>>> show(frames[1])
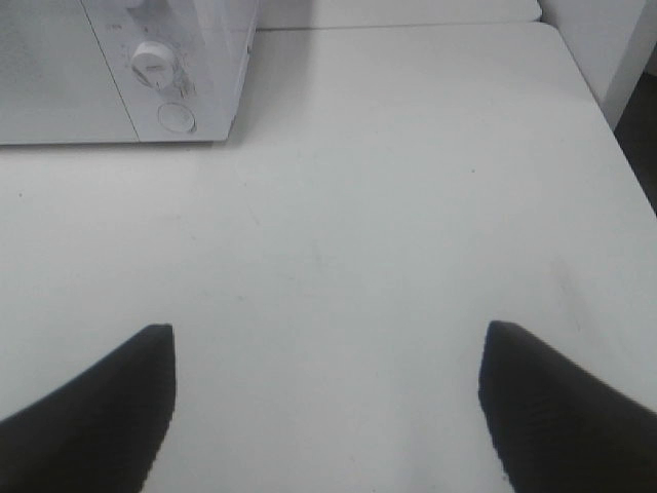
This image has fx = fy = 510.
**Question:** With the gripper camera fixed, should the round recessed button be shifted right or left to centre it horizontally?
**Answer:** Right.

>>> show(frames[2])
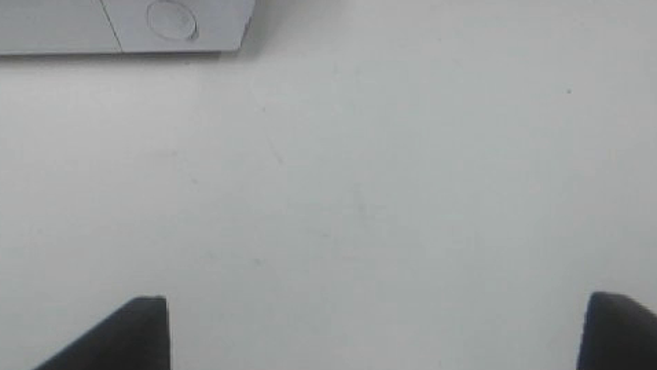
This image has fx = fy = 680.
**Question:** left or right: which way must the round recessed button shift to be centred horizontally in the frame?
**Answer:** Right.

